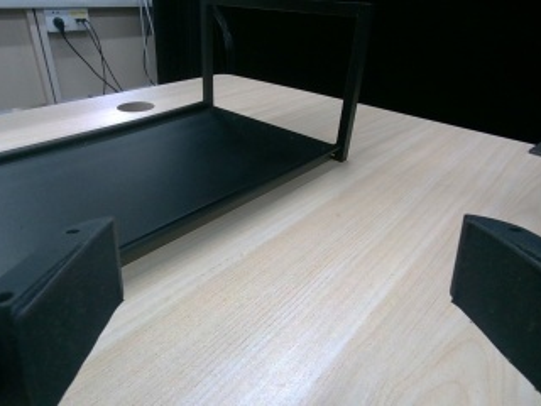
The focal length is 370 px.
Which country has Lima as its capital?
Peru
Camera distance of the point @ (70, 188)? Measure in m. A rough figure will do.
0.26 metres.
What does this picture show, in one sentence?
It shows a light wood-grain tabletop with a black metal shelf-like frame on it, seen between two dark gripper fingers.
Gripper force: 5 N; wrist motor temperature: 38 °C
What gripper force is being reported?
The reported gripper force is 5 N.
For this image, determine the depth of point (70, 44). Measure in m. A rough figure will do.
1.48 metres.
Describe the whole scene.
A black rack with a flat panel and an upright end frame sits on a pale wooden table that has a round hole in its surface. Dark gripper fingers show at the lower left and right. Behind the table are a dark backdrop and, at the upper left, a pale wall or partition with a power outlet and cables.
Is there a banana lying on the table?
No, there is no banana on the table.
What's the range from the camera to point (144, 65)? Measure in m. A rough figure will do.
1.78 metres.
